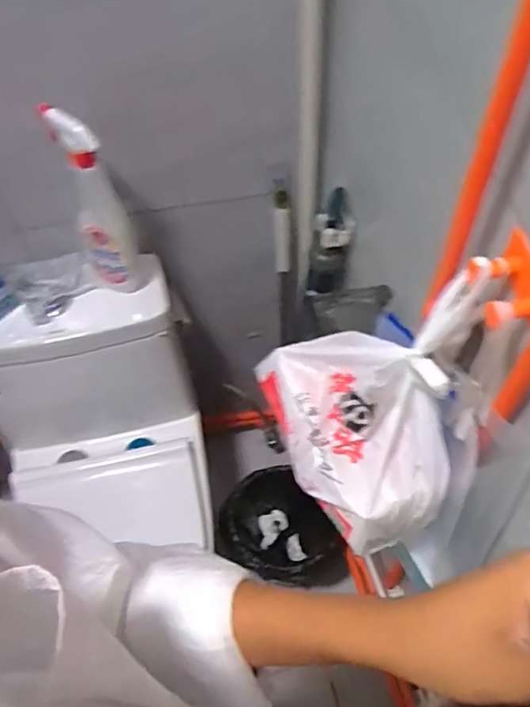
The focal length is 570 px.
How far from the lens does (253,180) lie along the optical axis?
1103 millimetres

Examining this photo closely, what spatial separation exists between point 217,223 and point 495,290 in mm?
722

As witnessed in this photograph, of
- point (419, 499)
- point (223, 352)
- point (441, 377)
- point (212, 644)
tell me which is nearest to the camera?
point (212, 644)

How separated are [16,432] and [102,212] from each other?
686 millimetres

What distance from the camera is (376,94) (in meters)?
0.980

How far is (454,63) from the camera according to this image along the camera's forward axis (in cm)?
92.8

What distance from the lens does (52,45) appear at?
997 millimetres

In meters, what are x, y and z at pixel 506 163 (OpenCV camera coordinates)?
(0.200, -0.147, 0.495)

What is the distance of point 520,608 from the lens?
0.226 m

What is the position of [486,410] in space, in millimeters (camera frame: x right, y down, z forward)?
(217, 59, 541)

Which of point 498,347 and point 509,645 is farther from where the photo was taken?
point 498,347

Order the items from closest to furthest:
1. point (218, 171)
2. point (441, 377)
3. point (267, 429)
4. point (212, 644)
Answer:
point (212, 644)
point (441, 377)
point (218, 171)
point (267, 429)

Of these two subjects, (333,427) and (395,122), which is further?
(395,122)

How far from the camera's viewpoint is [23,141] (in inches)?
35.20

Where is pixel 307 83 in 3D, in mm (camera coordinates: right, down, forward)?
(75, -397, 1005)

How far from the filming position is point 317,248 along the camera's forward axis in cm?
102.0

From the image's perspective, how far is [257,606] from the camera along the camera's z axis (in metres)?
0.300

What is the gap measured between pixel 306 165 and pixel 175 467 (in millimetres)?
620

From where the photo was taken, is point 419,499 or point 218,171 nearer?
point 419,499

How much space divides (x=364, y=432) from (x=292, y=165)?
0.662 m

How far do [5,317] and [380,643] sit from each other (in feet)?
3.106

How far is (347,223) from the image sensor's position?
0.978 meters

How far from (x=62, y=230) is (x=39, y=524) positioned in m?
0.735
